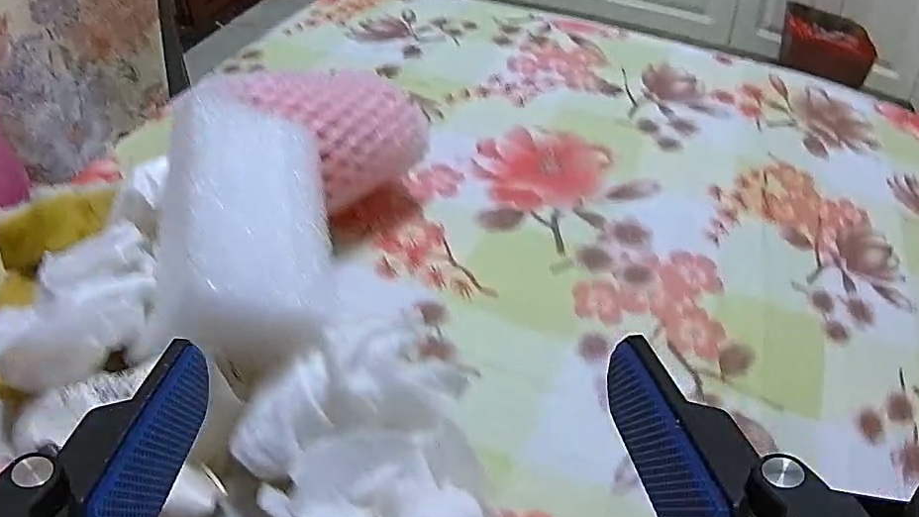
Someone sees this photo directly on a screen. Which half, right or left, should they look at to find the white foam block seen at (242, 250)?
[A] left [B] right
[A]

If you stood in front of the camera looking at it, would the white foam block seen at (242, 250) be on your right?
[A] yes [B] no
[A]

